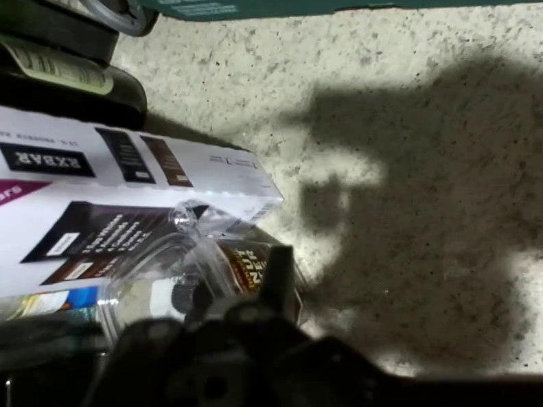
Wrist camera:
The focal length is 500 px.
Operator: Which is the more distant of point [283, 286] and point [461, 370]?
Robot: Point [461, 370] is the farther one.
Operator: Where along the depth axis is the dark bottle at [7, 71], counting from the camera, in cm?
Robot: Depth: 44.2 cm.
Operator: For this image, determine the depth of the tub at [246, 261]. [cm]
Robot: I'd estimate 38.7 cm.
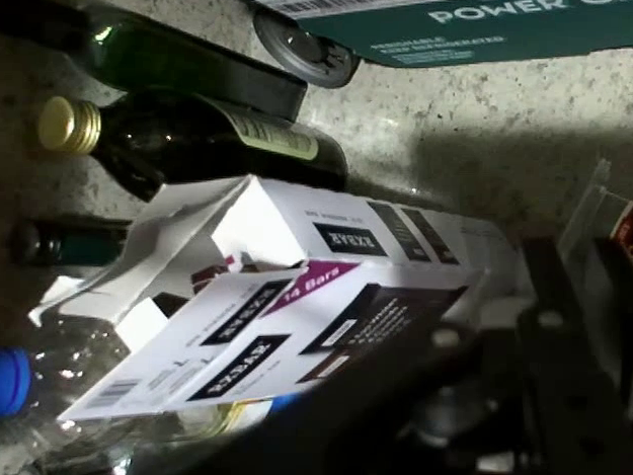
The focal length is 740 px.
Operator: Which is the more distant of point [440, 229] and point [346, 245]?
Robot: Point [440, 229] is the farther one.
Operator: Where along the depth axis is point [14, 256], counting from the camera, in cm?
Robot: Depth: 52.0 cm.
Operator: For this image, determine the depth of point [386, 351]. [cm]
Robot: I'd estimate 11.7 cm.
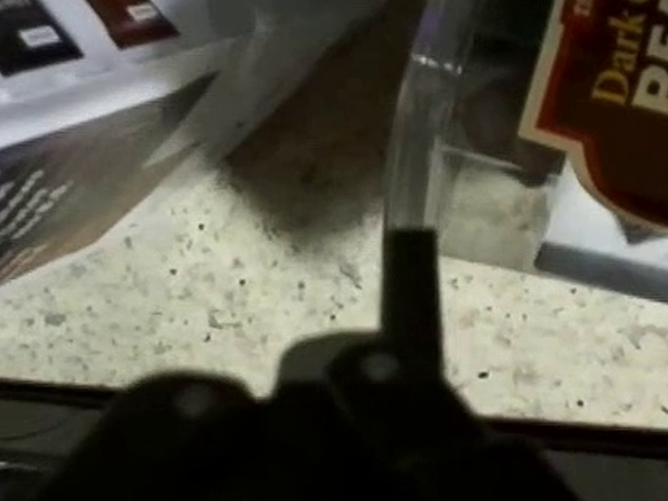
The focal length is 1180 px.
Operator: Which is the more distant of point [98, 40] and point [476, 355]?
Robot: Point [476, 355] is the farther one.
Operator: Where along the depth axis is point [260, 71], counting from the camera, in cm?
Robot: Depth: 33.2 cm.
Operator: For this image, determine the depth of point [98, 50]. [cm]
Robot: I'd estimate 24.9 cm.
